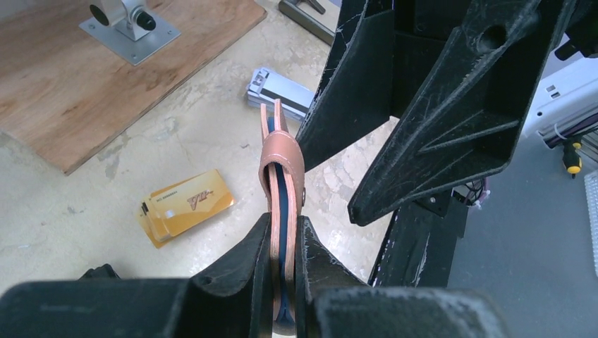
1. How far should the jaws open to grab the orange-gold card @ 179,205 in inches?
Approximately 2.3 in.
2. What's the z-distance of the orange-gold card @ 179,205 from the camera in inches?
Approximately 14.3 in.
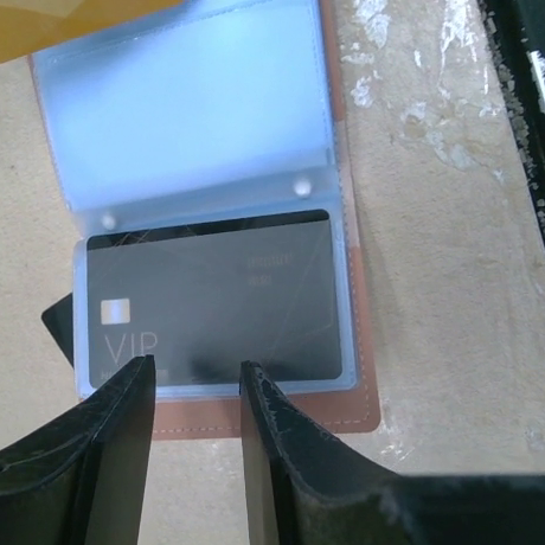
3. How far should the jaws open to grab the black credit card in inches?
Approximately 2.0 in.
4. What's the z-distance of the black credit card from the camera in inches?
Approximately 6.4 in.
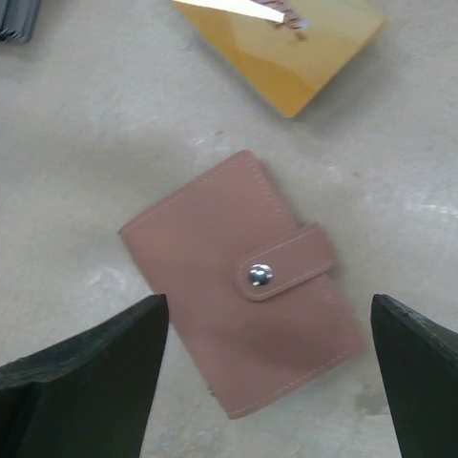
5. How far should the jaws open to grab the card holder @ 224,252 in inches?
Approximately 3.2 in.
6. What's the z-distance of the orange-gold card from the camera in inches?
Approximately 6.5 in.
